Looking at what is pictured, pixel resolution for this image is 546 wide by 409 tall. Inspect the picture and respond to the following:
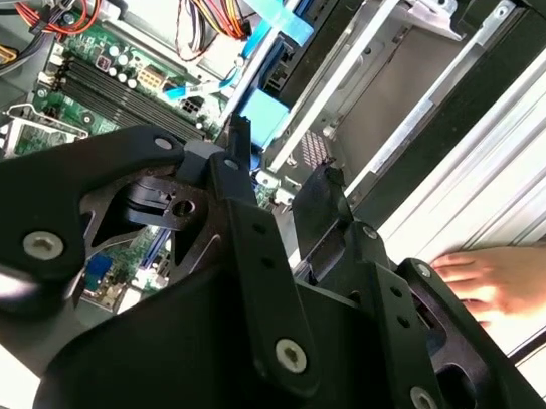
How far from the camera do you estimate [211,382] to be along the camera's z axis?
6.2 cm

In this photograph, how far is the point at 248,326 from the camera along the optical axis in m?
0.07

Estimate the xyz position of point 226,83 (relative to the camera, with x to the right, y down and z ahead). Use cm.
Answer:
(-3.3, -8.7, 28.3)

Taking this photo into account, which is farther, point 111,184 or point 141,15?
point 141,15

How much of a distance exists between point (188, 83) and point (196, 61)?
2.0 cm

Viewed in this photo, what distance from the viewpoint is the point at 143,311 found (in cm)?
6.7

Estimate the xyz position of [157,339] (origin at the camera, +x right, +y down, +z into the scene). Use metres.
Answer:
(-0.018, 0.021, 0.063)

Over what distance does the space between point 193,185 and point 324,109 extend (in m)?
0.27

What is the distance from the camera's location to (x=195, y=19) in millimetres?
295

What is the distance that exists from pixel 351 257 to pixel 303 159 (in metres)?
0.17

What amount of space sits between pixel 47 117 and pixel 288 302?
34.5 centimetres

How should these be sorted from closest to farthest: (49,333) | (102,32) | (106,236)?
(49,333)
(106,236)
(102,32)

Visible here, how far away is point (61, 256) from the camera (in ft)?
0.21

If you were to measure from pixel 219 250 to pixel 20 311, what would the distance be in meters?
0.04

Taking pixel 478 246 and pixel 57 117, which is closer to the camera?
pixel 57 117

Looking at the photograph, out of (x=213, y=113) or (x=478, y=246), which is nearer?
(x=213, y=113)

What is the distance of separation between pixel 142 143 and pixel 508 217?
16.67 inches

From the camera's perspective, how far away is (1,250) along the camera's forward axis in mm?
59

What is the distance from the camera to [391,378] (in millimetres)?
72

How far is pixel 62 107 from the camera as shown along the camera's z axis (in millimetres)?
347

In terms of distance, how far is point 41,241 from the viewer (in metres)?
0.06

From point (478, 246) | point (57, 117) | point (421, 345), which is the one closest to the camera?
point (421, 345)

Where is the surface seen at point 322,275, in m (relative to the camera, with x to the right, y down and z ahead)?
(0.016, 0.023, 0.129)
